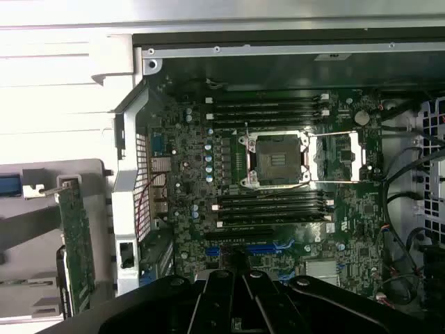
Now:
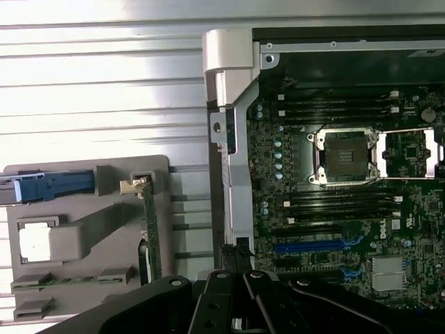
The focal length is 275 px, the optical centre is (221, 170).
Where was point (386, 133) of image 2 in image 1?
[318, 136]
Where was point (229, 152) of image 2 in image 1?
[119, 158]
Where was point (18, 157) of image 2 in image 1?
out of view
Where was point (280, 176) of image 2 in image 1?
[210, 179]
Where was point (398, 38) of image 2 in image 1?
[283, 43]
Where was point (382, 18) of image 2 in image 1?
[316, 20]
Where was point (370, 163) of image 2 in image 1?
[303, 166]
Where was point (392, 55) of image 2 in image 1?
[286, 59]
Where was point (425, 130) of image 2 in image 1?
[350, 133]
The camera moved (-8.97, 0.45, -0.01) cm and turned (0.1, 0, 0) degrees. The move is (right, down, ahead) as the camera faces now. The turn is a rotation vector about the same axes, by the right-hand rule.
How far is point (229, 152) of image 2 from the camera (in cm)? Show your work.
In image 1: (119, 158)
Lens distortion: small
Corrected for the turn = (119, 158) rotated by (-0.1, 0, 0) degrees = (119, 158)
Parallax in x = 119 - 229 = -110 px
Pixels from centre = 119 - 221 = -102 px
Depth = (focal length * move right - pixels from centre * move ahead) / parallax = (275 * (-8.97) - (-102) * (-0.01)) / (-110) = (-2466.75 - 1.02) / (-110) = -2467.77 / (-110) = 22.4 cm
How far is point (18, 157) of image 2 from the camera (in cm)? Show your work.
In image 1: out of view, so can't triangulate
Depth ~ 36.6 cm
